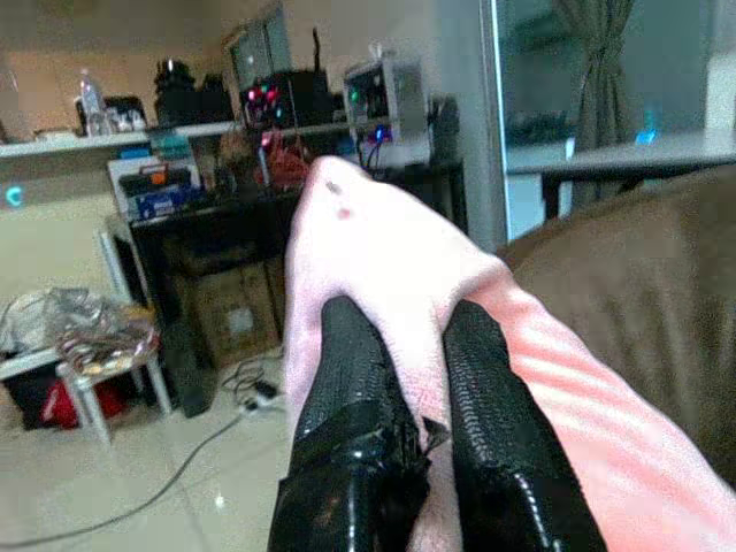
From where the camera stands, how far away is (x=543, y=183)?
3.175 feet

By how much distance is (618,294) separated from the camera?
54.3cm

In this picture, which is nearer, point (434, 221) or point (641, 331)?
point (434, 221)

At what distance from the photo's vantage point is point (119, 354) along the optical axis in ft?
4.79

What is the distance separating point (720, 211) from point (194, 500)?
4.122 ft

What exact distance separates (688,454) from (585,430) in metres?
0.05

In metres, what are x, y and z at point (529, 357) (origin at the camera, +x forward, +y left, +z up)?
(0.133, -0.045, -0.024)

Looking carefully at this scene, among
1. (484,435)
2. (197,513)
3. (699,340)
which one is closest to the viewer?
(484,435)

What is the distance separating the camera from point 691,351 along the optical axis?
0.52 m

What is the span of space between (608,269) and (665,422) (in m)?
0.46

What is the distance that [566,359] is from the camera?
137mm

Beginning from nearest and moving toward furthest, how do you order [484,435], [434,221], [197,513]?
[484,435]
[434,221]
[197,513]

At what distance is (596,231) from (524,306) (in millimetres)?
495

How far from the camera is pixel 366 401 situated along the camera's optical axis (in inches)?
2.39

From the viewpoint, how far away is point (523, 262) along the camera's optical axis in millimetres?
566

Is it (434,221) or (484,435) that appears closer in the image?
(484,435)

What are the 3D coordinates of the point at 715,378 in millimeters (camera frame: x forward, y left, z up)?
(508, -372, -114)

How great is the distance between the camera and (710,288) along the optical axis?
0.52m

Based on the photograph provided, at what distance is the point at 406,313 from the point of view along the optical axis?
0.07 meters

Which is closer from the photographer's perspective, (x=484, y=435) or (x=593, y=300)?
(x=484, y=435)

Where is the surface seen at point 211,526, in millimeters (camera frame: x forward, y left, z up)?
(1104, 377, -597)

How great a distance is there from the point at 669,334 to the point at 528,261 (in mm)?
171

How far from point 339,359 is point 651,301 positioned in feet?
1.86
